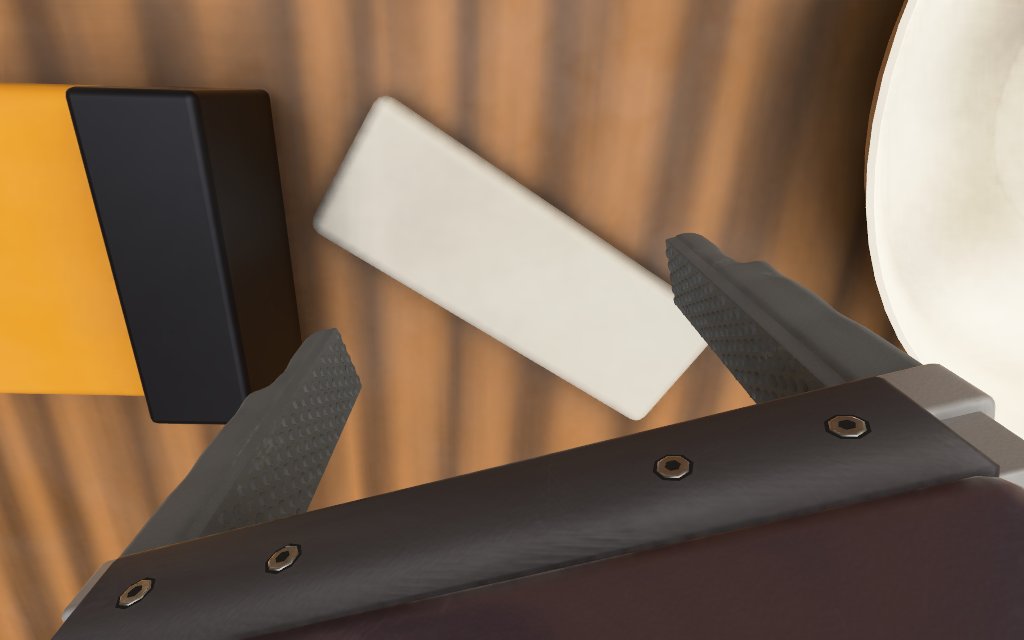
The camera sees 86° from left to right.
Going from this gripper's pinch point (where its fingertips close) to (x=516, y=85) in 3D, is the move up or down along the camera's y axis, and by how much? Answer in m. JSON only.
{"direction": "up", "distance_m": 0.093}

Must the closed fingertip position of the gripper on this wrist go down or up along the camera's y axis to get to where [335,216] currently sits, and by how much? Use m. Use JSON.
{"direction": "up", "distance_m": 0.042}

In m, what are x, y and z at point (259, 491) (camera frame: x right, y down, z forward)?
(-0.055, 0.037, 0.120)

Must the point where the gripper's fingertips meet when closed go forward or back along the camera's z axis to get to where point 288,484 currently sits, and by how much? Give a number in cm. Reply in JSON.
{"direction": "back", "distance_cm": 5.5}

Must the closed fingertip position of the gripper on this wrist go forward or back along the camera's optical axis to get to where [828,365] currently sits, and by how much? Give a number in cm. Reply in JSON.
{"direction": "back", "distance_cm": 9.1}

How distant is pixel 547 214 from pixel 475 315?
5.5 cm

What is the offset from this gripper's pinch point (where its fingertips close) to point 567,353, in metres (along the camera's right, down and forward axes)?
(0.027, 0.017, 0.069)

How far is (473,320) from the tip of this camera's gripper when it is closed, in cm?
6.5

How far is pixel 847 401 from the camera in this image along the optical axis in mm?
69

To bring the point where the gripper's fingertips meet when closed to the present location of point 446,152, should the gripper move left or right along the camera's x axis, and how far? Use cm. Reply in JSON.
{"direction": "left", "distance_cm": 2.4}

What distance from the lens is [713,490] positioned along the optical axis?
0.062 m

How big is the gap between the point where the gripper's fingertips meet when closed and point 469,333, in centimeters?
8.0

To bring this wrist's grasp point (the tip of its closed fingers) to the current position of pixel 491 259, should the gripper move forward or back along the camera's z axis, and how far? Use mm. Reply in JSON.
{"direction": "forward", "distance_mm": 51}

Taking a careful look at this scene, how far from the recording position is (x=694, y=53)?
0.218 meters

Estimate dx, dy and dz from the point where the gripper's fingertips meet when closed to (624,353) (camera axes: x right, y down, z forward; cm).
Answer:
(5.4, 1.7, 6.9)

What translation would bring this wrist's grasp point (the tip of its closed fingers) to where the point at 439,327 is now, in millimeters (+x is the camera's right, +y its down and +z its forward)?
(-32, 5, 77)

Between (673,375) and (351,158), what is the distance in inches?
6.74

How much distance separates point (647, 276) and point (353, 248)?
127 millimetres

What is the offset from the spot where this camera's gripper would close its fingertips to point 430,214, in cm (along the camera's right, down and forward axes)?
(-3.2, -4.2, 4.4)

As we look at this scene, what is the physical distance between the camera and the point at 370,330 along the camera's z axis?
262mm
